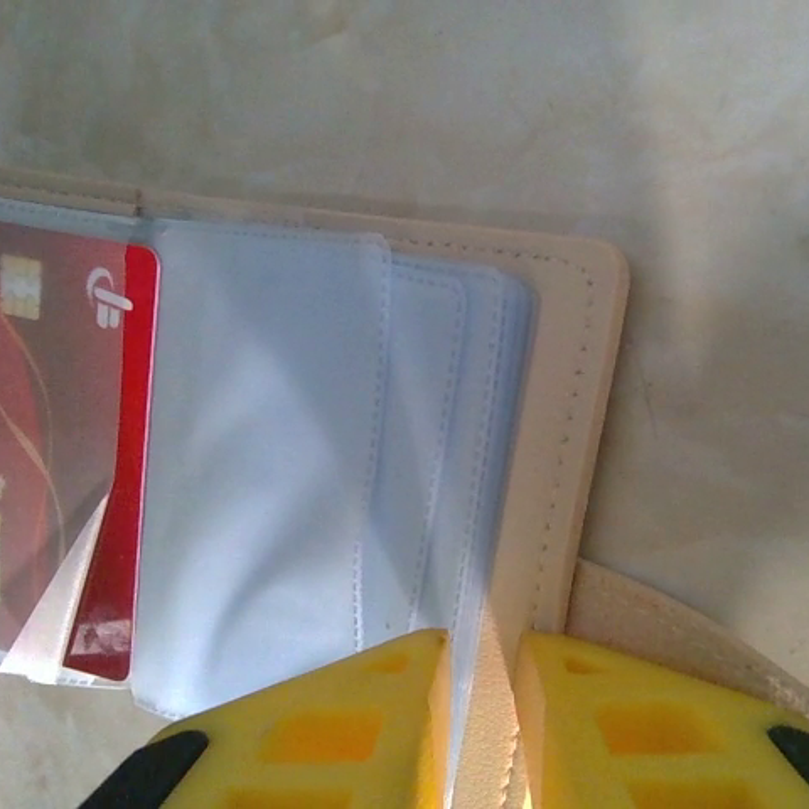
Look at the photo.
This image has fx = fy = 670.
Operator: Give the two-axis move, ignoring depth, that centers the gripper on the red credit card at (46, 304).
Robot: left: 8.8 cm, then up: 3.5 cm
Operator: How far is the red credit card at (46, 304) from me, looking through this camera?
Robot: 12.9 cm
